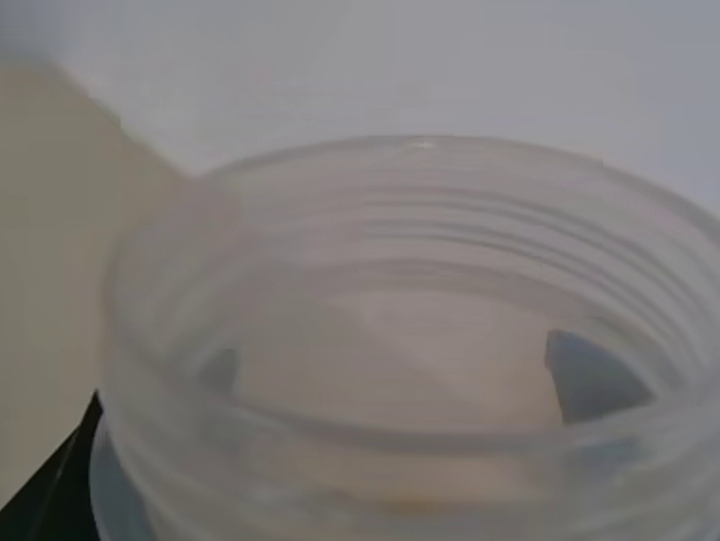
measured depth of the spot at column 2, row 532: 6.2 cm
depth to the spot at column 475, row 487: 8.2 cm
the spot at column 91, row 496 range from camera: 6.4 cm
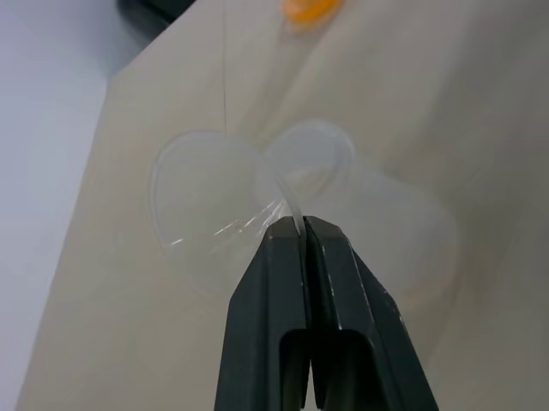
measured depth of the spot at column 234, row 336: 6.0 cm
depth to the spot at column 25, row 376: 49.1 cm
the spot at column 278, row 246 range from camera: 7.2 cm
